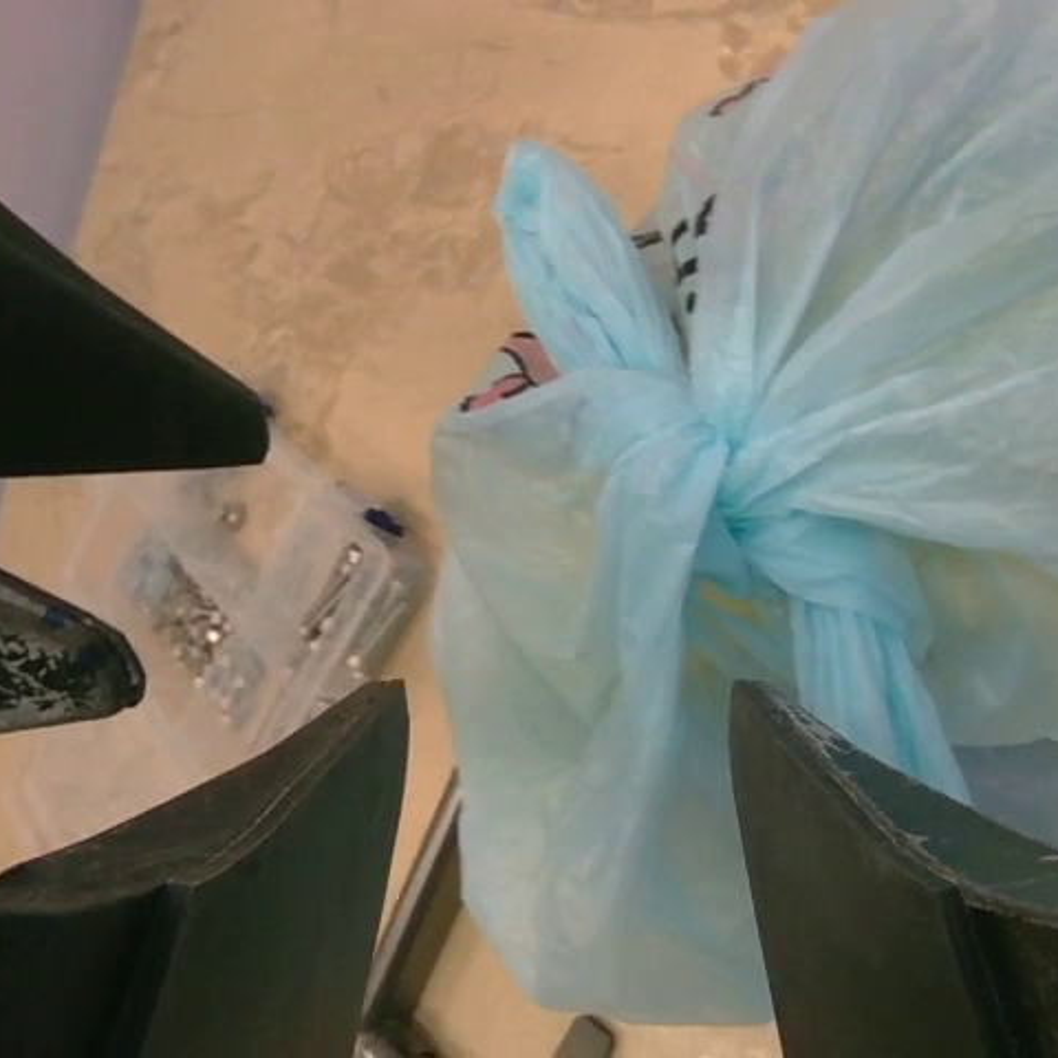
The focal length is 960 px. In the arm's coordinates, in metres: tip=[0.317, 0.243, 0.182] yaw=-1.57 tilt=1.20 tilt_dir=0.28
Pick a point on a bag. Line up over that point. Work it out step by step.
Bag: pixel (616, 728)
Where the gripper would land: (890, 771)
Error right in the image ≈ -0.017 m
Error up in the image ≈ 0.002 m
Image right, in the arm's axes = (cos(yaw), sin(yaw)) = (cos(-1.57), sin(-1.57)) = (0.001, -1.000)
Image up, in the arm's axes = (-sin(yaw), cos(yaw)) = (1.000, 0.001)
Move = error right × image right + error up × image up = -0.017 × (0.001, -1.000) + 0.002 × (1.000, 0.001) = (0.002, 0.017) m
Goal = tip + move = (0.317, 0.243) + (0.002, 0.017) = (0.319, 0.260) m
Distance to move = √(0.002² + 0.017²) = 0.017 m
Lined up already (within 0.02 m)? 0.017 < 0.02, so yes
